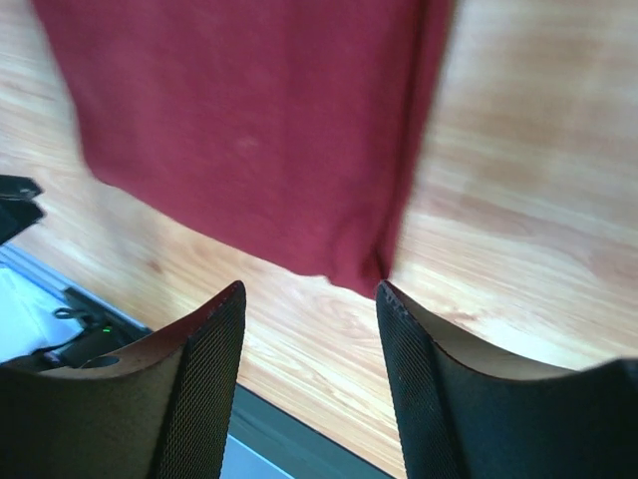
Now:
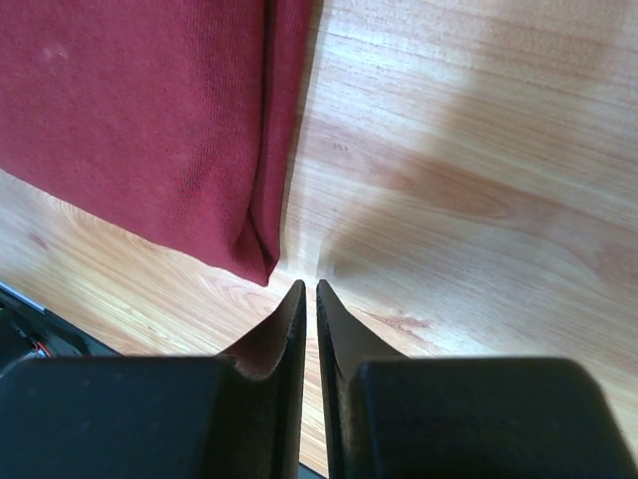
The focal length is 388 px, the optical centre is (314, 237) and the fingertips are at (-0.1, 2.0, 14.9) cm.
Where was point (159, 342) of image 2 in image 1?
[248, 351]
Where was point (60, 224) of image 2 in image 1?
[179, 252]
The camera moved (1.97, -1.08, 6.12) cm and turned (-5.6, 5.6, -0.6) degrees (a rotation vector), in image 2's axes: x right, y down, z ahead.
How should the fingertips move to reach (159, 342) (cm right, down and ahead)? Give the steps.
In image 1: (248, 351)
Lens distortion: small
Without the rotation = (248, 351) rotated by (5.6, -5.6, 0.6) degrees = (209, 312)
Parallax in x = 209 - 159 = 50 px
Pixels from centre = 209 - 314 = -105 px
Depth = (focal length * move right - pixels from centre * move ahead) / parallax = (388 * 1.97 - (-105) * 6.12) / 50 = (764.36 - (-642.6)) / 50 = 1406.96 / 50 = 28.1 cm
Right of the camera = (x - centre x) * depth / focal length = (159 - 314) * 28.1 / 388 = -11.2 cm
Down from the camera = (y - centre y) * depth / focal length = (342 - 237) * 28.1 / 388 = 7.6 cm
From the fingertips = (right, down, depth) - fingertips = (-11.2, 7.6, 28.1) - (-0.1, 2.0, 14.9) = (-11.1, 5.6, 13.2) cm
Between the fingers? no
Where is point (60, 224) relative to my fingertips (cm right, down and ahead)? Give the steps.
In image 1: (179, 252)
Lens distortion: small
Without the rotation = (179, 252) rotated by (5.6, -5.6, 0.6) degrees = (135, 212)
Parallax in x = 135 - 60 = 75 px
Pixels from centre = 135 - 314 = -179 px
Depth = (focal length * move right - pixels from centre * move ahead) / parallax = (388 * 1.97 - (-179) * 6.12) / 75 = (764.36 - (-1095.48)) / 75 = 1859.84 / 75 = 24.8 cm
Right of the camera: about -16.5 cm
Down from the camera: about -0.9 cm
From the fingertips = (right, down, depth) - fingertips = (-16.5, -0.9, 24.8) - (-0.1, 2.0, 14.9) = (-16.4, -2.9, 9.9) cm
Between the fingers? no
